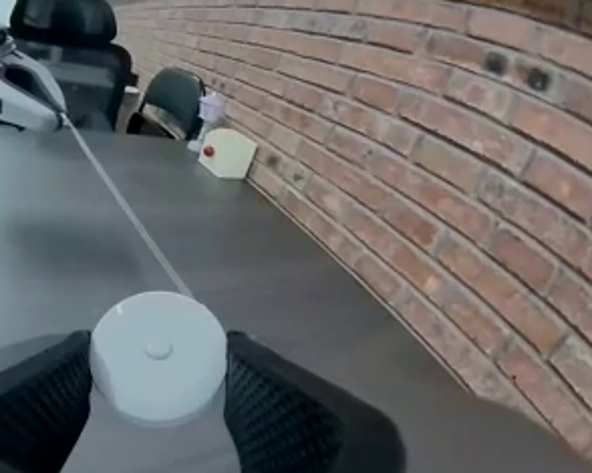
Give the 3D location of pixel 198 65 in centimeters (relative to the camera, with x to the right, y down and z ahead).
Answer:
(-32.6, -64.4, 99.5)

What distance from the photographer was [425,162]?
554 mm

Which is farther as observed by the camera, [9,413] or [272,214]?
[272,214]

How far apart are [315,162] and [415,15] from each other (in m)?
0.363

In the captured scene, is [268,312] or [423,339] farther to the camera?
[423,339]

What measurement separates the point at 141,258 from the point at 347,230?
417mm

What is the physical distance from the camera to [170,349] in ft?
0.326

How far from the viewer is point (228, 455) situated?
272 mm

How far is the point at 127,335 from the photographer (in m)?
0.095

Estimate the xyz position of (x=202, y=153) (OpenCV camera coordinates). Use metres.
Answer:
(-0.253, -0.231, 0.812)

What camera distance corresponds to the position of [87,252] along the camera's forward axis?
14.49 inches

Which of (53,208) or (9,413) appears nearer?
(9,413)

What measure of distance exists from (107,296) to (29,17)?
0.884 m

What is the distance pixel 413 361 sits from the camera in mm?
521

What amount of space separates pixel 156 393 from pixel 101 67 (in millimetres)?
1063

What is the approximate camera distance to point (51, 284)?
0.973ft

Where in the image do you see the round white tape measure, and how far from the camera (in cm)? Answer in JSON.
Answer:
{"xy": [156, 357], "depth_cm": 9.6}

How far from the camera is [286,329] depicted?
45.1 cm
